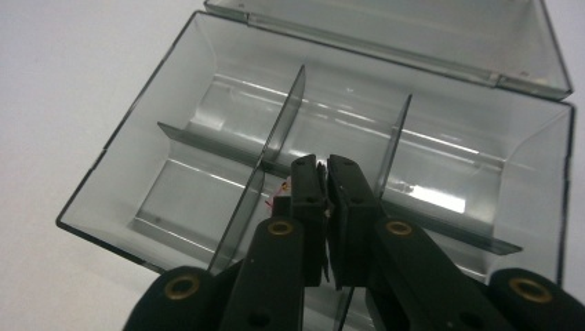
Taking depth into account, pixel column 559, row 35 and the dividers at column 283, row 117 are 187 millimeters apart.
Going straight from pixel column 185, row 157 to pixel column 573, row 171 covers 211 millimeters.
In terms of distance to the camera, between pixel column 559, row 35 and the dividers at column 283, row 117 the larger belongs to pixel column 559, row 35.
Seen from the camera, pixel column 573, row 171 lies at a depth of 158 millimeters.
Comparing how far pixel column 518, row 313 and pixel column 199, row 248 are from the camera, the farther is pixel column 199, row 248.
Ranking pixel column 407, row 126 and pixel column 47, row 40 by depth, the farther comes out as pixel column 47, row 40.
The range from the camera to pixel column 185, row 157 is 172 millimeters.
